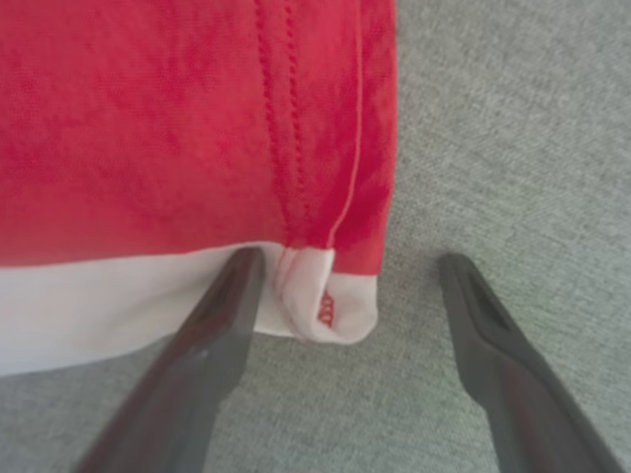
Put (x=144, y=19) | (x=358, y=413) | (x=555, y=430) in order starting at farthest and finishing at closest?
(x=358, y=413), (x=144, y=19), (x=555, y=430)

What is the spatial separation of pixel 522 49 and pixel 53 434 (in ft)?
0.424

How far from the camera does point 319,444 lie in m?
0.107

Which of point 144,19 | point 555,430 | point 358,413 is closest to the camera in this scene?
point 555,430

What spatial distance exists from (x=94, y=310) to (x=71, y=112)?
0.039m

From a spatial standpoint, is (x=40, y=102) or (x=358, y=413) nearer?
(x=40, y=102)

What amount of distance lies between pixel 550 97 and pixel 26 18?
10.3 centimetres

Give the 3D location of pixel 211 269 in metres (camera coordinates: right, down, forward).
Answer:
(-0.021, 0.007, 0.095)

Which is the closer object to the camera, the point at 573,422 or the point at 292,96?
the point at 573,422

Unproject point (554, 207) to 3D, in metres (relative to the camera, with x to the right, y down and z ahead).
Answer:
(0.053, -0.006, 0.097)

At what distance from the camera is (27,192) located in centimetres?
8.8

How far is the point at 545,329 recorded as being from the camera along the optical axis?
0.342 feet

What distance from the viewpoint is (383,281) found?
0.322 ft

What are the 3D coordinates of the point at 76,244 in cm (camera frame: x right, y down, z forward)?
(-4.7, 0.1, 9.1)

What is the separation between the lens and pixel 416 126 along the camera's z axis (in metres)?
0.091

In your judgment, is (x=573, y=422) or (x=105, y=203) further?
(x=105, y=203)

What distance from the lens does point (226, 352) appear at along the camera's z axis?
0.267 feet

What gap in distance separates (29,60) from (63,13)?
0.011 m

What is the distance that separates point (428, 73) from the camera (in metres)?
0.089

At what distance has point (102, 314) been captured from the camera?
95 mm

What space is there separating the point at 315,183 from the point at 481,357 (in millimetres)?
44

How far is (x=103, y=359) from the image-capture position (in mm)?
98

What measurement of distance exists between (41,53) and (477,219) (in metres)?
0.091
